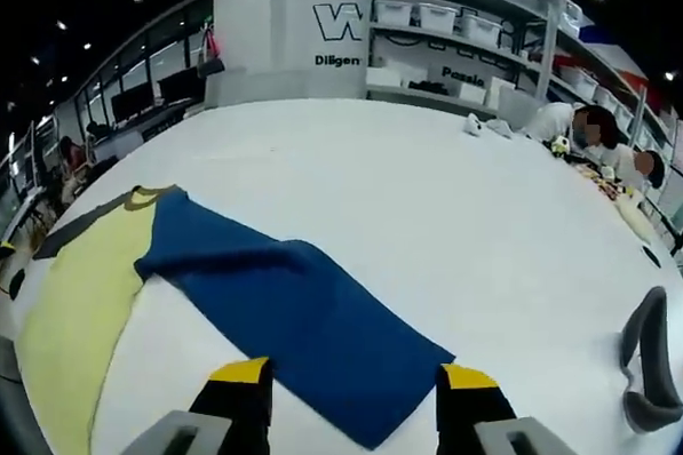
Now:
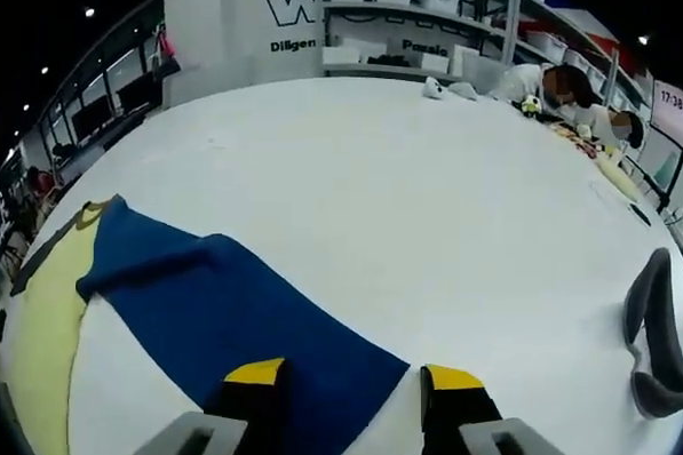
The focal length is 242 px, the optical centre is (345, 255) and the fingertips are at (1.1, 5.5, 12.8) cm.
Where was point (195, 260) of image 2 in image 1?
[272, 259]
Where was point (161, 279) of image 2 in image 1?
[237, 271]
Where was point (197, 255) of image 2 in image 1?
[275, 256]
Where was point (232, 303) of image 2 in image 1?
[312, 302]
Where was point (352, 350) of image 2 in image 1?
[411, 347]
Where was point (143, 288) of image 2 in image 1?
[213, 278]
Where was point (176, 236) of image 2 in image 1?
[249, 234]
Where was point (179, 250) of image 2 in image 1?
[253, 248]
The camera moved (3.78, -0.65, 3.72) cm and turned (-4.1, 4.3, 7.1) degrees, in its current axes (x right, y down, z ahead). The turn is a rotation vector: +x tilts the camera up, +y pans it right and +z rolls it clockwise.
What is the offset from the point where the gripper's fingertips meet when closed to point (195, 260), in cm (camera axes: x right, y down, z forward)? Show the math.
Match in image 1: (272, 259)
Lens distortion: too large to triangulate
Depth by eye ≈ 16.0 cm
Right of the camera ≈ -11.5 cm
Down from the camera ≈ 0.4 cm
From the fingertips = (right, down, depth) − fingertips = (-11.5, 0.4, 16.0) − (1.1, 5.5, 12.8) = (-12.6, -5.1, 3.2) cm
Between the fingers? no
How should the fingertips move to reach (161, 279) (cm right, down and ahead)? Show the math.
Match in image 1: (237, 271)
Lens distortion: too large to triangulate
Depth by eye ≈ 15.2 cm
Right of the camera ≈ -14.7 cm
Down from the camera ≈ 2.0 cm
From the fingertips = (right, down, depth) − fingertips = (-14.7, 2.0, 15.2) − (1.1, 5.5, 12.8) = (-15.8, -3.5, 2.4) cm
Between the fingers? no
